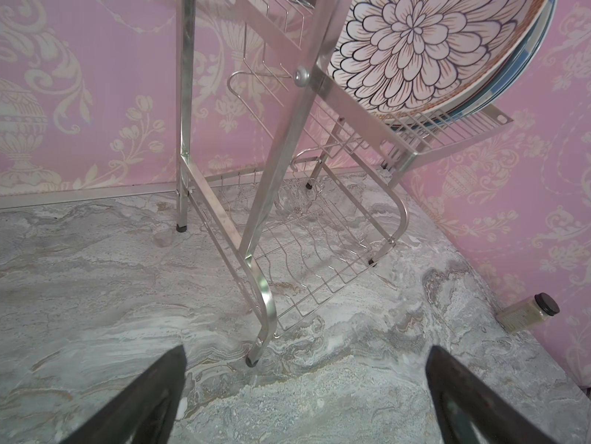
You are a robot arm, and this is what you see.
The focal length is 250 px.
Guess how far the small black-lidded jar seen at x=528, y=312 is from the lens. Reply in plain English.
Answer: Its depth is about 0.511 m.
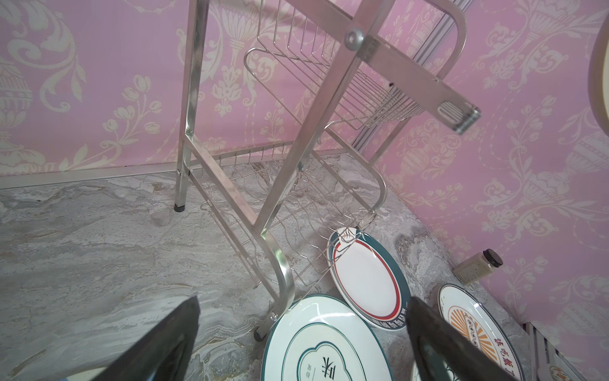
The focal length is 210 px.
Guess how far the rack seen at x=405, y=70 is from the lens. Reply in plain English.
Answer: Its depth is about 0.117 m.
